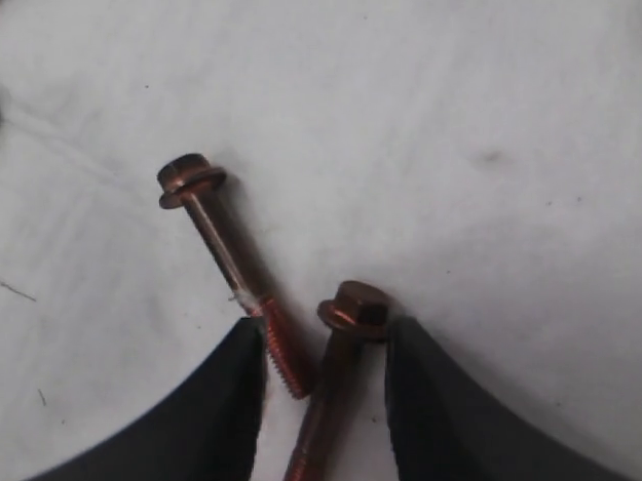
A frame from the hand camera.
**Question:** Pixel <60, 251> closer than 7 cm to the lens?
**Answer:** No.

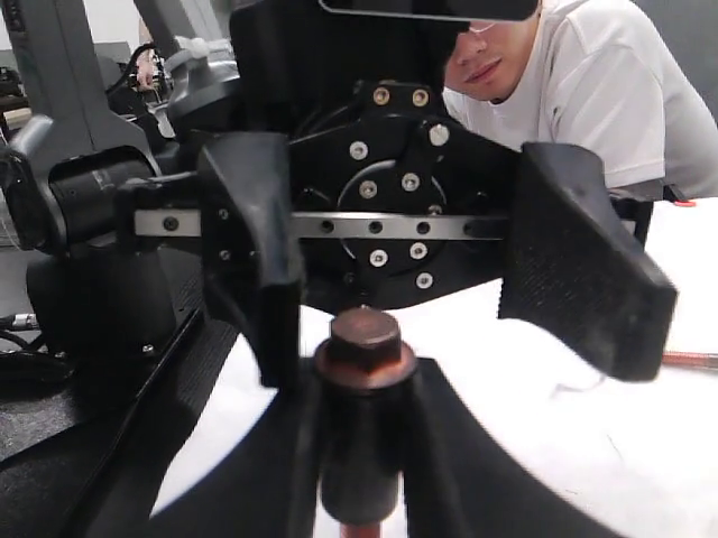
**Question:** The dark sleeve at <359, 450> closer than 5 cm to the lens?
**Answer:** No.

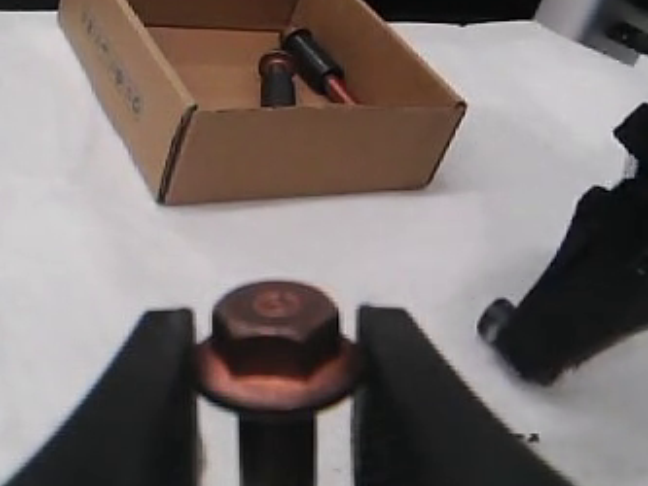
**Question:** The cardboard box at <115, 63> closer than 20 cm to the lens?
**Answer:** No.

